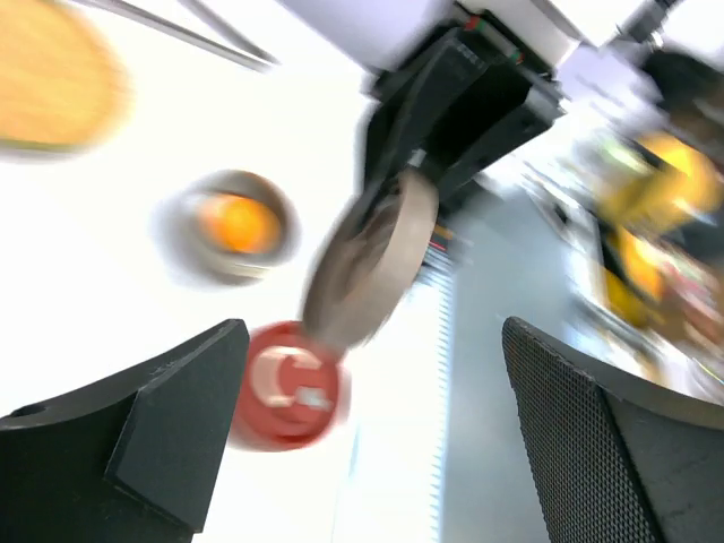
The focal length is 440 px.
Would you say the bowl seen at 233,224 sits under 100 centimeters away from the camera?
yes
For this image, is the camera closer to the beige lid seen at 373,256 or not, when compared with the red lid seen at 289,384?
yes
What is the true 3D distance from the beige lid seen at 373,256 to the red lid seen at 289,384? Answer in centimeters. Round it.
About 21 centimeters apart.
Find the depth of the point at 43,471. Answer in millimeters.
60 millimeters, roughly.
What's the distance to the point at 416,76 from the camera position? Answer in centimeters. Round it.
23 centimeters from the camera.
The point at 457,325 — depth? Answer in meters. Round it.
I'd estimate 0.65 meters.
